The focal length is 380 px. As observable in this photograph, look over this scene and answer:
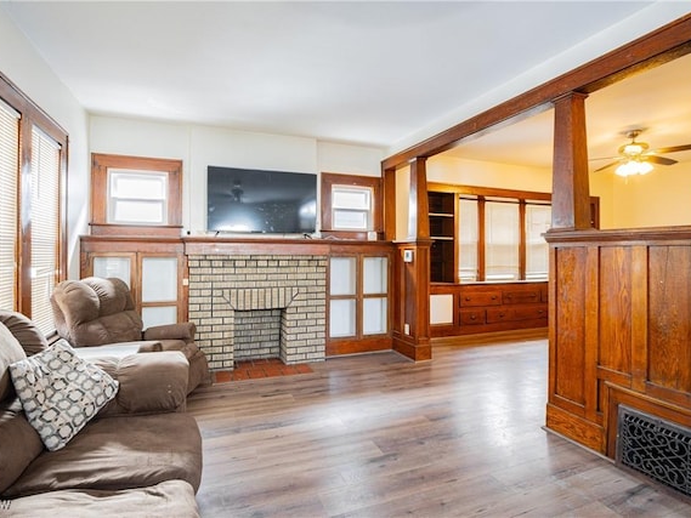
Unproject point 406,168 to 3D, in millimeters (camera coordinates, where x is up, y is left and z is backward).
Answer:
(1226, -808, -5112)

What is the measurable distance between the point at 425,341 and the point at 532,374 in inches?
43.8

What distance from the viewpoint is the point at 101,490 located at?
4.00 ft

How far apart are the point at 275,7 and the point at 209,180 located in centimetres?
224

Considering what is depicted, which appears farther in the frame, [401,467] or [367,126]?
[367,126]

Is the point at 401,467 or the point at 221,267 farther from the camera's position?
the point at 221,267

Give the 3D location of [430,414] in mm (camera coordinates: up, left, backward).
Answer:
(-1179, -641, -2896)

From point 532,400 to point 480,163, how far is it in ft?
12.0

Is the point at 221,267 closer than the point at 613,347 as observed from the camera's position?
No

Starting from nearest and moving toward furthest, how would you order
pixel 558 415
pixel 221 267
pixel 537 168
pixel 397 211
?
pixel 558 415 < pixel 221 267 < pixel 397 211 < pixel 537 168

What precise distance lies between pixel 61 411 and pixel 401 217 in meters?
4.29

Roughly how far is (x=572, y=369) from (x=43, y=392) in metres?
2.95

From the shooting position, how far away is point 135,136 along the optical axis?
3852 mm

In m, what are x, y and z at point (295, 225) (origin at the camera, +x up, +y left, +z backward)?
(0.39, 0.58, -4.32)

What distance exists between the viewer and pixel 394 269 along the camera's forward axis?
4.84 metres

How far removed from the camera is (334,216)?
4.73 metres

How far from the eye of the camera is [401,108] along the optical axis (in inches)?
144

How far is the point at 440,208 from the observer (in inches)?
229

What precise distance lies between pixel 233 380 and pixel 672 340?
128 inches

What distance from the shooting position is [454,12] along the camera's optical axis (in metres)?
2.20

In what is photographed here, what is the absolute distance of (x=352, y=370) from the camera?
3977mm

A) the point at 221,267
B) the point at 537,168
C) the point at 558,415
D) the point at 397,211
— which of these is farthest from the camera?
the point at 537,168

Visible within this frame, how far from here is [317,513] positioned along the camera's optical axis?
1.76m
